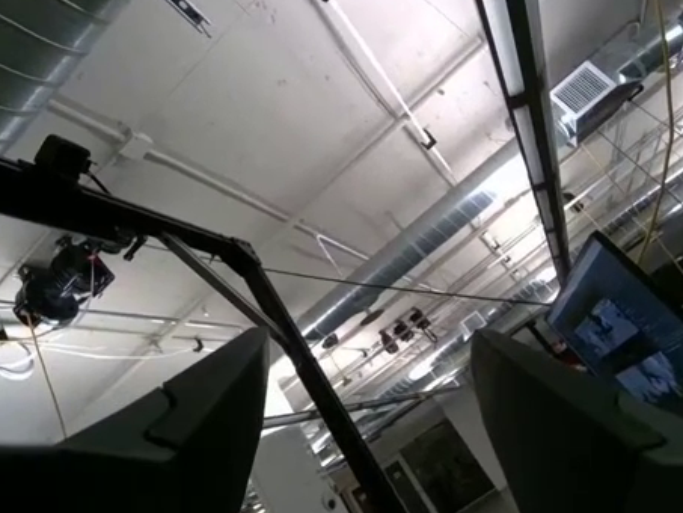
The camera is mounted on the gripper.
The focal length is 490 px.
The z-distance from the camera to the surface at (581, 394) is 7.3 centimetres.
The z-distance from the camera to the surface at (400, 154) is 349.5 centimetres.
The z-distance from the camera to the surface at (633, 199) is 595.8 centimetres.
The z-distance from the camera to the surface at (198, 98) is 229.1 centimetres.
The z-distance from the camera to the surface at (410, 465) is 527.4 centimetres.
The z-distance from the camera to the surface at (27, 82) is 130.3 centimetres.
